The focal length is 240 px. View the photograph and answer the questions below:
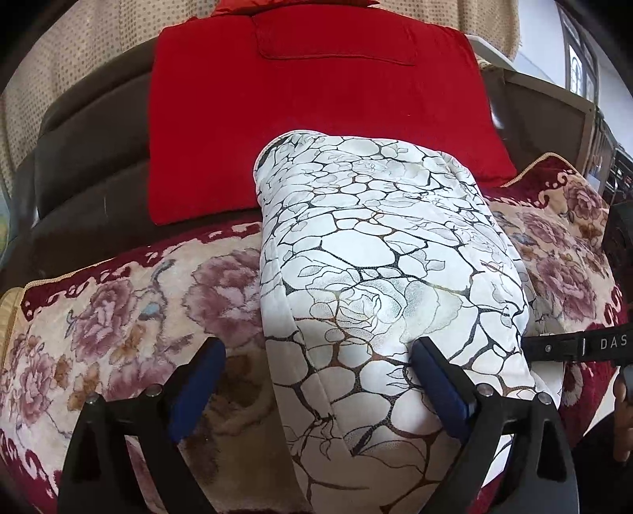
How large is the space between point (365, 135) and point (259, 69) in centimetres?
26.9

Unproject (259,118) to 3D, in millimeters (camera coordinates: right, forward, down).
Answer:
(-107, 387, -292)

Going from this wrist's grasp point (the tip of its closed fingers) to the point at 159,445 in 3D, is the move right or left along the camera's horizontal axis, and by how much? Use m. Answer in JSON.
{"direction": "left", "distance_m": 0.043}

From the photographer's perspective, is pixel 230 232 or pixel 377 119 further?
pixel 377 119

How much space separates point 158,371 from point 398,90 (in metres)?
0.66

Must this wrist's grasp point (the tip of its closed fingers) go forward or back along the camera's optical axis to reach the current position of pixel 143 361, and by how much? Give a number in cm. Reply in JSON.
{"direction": "forward", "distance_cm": 4.6}

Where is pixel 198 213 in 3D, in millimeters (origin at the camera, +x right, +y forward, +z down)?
(-210, 390, -105)

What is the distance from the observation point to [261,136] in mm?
394

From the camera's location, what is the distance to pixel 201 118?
1.161 feet

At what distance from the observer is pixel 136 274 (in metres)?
0.28

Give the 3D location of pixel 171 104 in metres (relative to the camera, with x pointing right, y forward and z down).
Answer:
(-0.283, 0.331, -0.331)

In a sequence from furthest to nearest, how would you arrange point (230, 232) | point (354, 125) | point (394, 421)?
point (354, 125) > point (230, 232) > point (394, 421)

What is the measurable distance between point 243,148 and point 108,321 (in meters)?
0.36

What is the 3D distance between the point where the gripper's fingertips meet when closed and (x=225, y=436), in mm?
105

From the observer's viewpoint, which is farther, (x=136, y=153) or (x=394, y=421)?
(x=136, y=153)

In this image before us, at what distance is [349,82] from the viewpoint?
1.330ft

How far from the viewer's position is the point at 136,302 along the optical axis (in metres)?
0.23

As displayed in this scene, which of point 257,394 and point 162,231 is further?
point 162,231

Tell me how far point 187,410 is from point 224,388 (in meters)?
0.10

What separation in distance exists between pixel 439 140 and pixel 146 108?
66.0cm

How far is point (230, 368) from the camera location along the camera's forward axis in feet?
0.58

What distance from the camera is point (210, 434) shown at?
5.36 inches

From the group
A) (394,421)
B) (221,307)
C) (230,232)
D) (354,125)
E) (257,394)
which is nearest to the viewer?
(394,421)

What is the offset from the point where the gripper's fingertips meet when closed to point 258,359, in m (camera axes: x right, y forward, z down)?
(-0.046, 0.055, 0.036)

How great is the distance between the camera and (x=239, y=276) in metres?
0.25

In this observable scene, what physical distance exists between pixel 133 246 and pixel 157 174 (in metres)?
0.14

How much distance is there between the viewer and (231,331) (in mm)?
202
